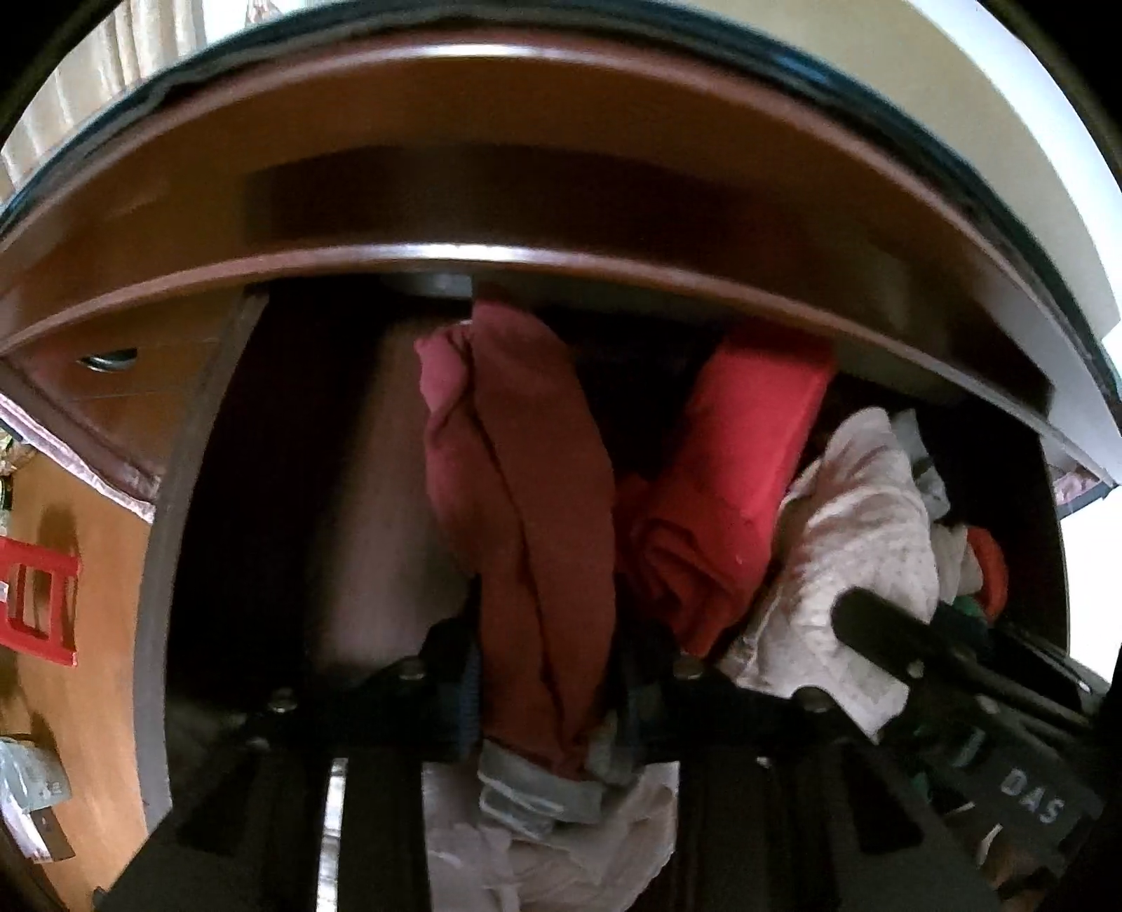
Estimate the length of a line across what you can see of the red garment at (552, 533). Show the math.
True size ≈ 3.4 cm
Edge pixels: (457, 556), (611, 519)
Size in pixels = √((611 − 457)² + (556 − 519)²) = 158 px
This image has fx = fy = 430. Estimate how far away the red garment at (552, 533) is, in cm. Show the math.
Depth = focal length × true size / size in pixels = 430 × 3.4 / 158 = 9.3 cm
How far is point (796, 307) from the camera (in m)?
0.082
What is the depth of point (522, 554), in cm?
8.6
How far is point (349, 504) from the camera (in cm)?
15.1
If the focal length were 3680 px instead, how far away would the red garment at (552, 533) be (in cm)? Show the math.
Depth = focal length × true size / size in pixels = 3680 × 3.4 / 158 = 79.2 cm
